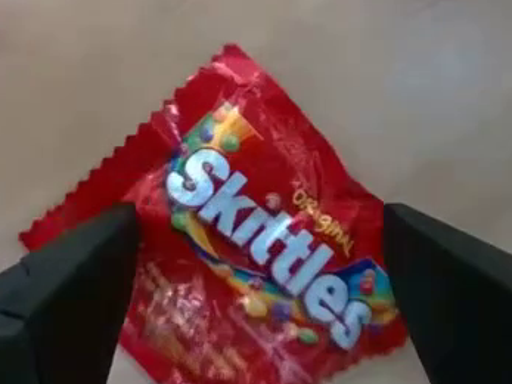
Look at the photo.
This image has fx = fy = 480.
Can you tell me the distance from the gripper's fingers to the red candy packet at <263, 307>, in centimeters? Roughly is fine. 2 cm
